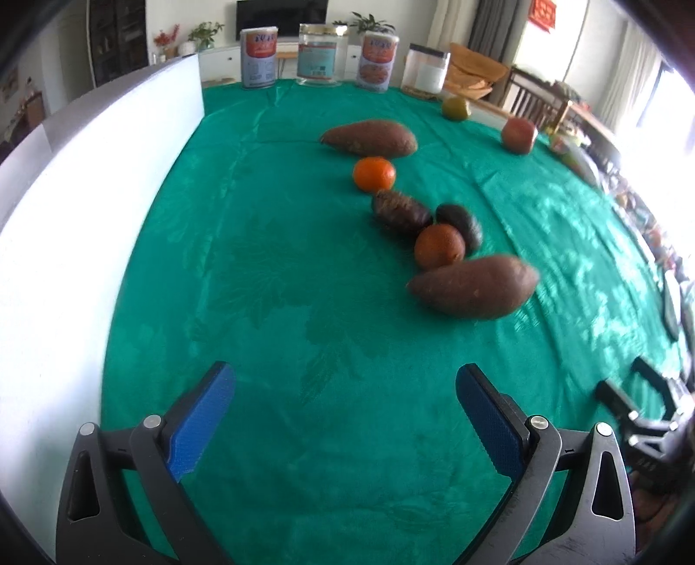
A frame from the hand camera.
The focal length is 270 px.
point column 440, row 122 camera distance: 34.5 centimeters
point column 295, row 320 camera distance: 14.0 centimeters
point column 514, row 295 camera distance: 12.8 centimeters
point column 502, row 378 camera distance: 13.4 centimeters
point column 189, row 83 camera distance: 20.1 centimeters
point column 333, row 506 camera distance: 9.1 centimeters
